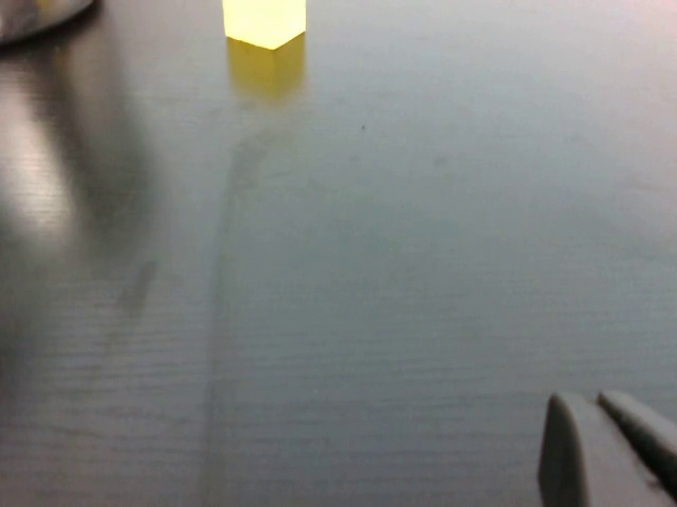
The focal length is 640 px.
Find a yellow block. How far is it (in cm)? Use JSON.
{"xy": [267, 23], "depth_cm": 46.4}
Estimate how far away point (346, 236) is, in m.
0.330
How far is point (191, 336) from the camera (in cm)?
27.1
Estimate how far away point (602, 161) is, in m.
0.407
